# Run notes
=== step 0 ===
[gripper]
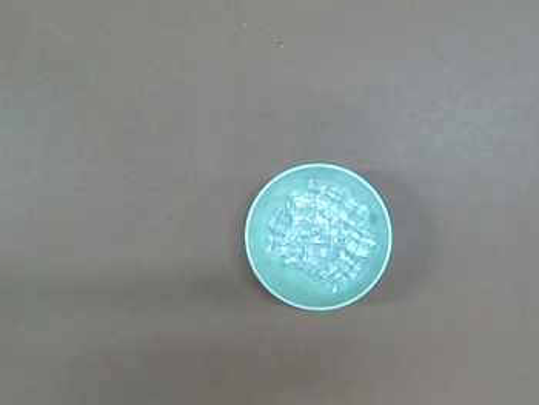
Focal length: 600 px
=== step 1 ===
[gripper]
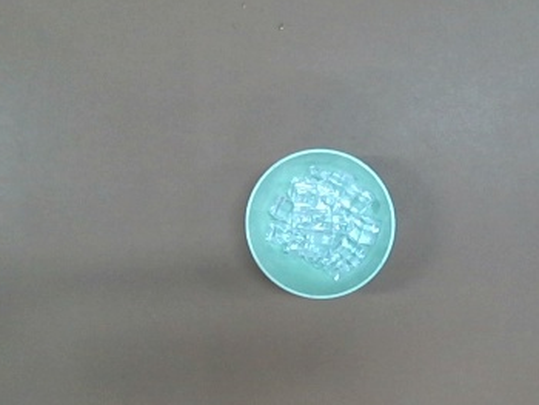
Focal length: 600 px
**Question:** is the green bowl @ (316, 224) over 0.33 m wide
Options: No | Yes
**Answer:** No

